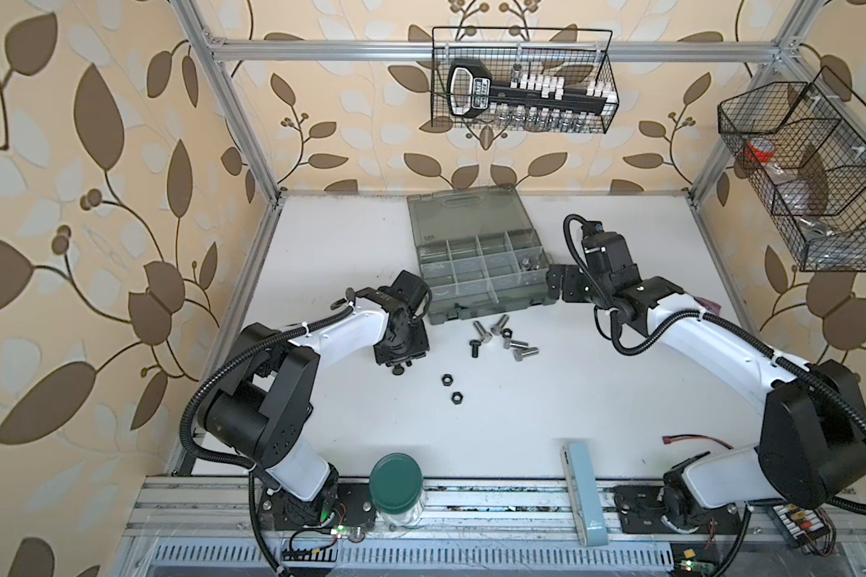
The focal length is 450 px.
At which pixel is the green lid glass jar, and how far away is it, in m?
(395, 472), 0.697 m
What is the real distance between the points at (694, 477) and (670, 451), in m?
0.201
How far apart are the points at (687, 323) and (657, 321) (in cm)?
4.0
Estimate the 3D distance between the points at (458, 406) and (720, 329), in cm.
51.1
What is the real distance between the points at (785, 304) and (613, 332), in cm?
58.7
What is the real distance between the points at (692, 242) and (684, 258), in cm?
6.6
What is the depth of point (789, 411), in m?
0.427
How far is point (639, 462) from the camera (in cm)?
80.4
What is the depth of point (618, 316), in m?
0.627
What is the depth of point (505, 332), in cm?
96.1
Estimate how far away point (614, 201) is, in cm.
122.3
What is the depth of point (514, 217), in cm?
116.9
